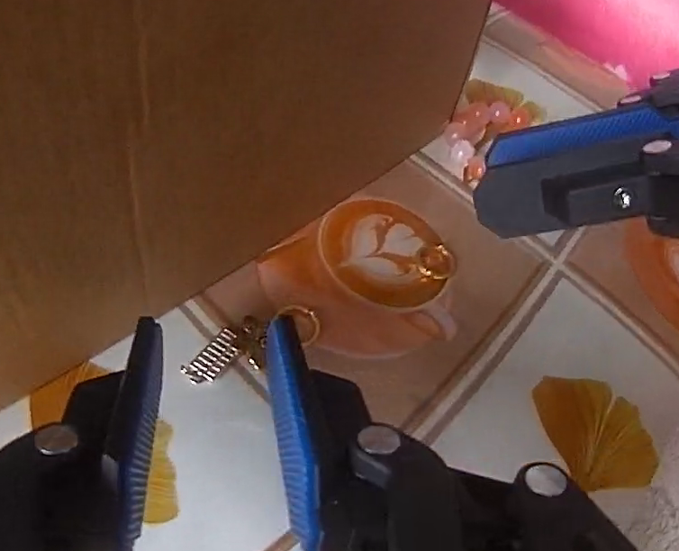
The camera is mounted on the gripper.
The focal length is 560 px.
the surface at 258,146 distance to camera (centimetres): 12
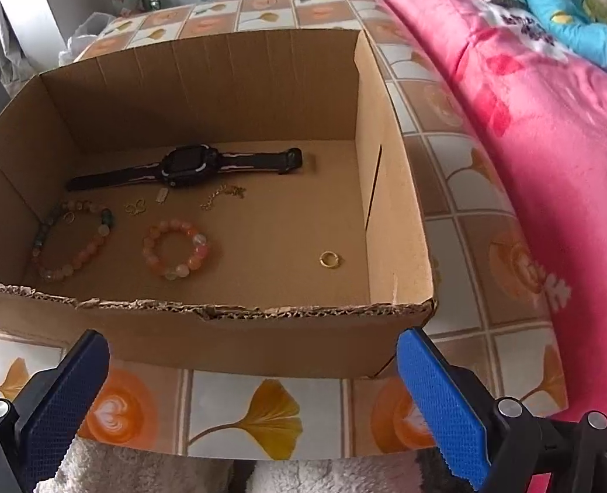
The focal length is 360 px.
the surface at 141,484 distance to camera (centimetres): 21
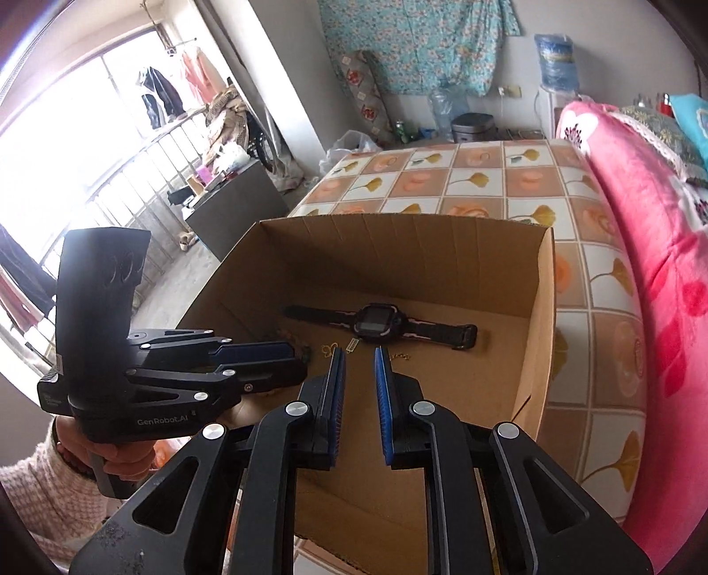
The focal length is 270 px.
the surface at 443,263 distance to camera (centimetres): 22
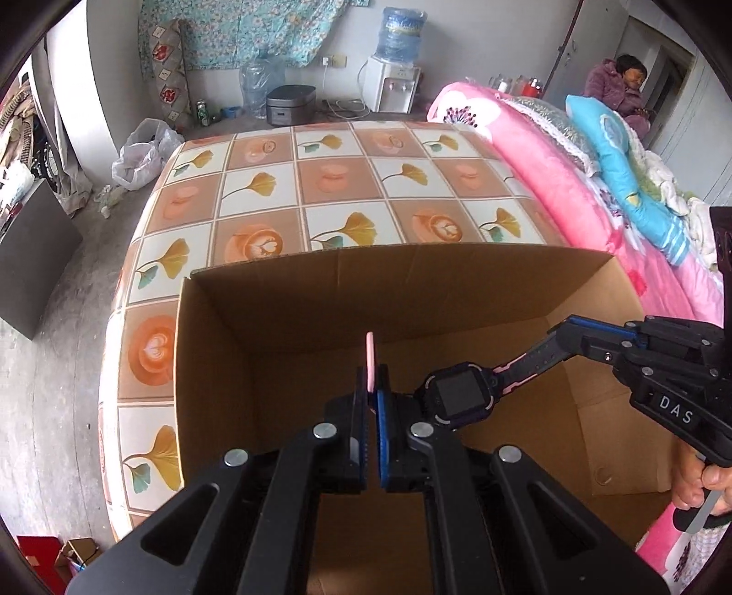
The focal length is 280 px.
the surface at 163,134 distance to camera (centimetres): 94
